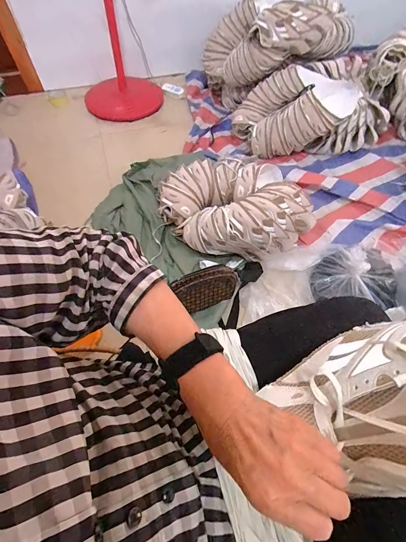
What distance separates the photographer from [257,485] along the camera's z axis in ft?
0.666

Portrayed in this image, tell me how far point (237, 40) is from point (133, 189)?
35.85 inches

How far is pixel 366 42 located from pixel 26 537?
295.8 cm

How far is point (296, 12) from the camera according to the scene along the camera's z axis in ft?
3.649

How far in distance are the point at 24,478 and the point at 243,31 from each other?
1676mm

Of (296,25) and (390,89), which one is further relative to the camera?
(390,89)

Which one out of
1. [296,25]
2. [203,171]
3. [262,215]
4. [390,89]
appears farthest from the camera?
[390,89]

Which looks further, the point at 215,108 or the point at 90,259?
the point at 215,108

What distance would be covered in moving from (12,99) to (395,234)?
7.261 ft

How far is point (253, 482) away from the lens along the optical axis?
0.674ft

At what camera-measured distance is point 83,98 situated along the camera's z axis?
178.7cm

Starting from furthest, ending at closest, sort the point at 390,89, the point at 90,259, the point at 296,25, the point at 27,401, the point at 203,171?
the point at 390,89 → the point at 296,25 → the point at 203,171 → the point at 90,259 → the point at 27,401

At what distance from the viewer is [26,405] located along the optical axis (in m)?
0.192

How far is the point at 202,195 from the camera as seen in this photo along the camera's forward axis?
0.983 m

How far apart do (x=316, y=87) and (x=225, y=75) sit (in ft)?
1.427

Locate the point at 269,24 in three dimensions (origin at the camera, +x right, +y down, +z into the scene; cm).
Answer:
(26.3, -98.0, 112.6)

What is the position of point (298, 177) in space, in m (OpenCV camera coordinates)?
(0.383, -0.374, 1.135)

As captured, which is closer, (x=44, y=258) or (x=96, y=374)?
(x=44, y=258)

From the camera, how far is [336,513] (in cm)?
19.8

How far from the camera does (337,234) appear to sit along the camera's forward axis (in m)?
1.029

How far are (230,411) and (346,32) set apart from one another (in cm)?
178.4

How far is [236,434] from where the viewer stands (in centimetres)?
22.9

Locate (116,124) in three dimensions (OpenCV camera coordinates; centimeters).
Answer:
(-47.5, -80.3, 156.0)
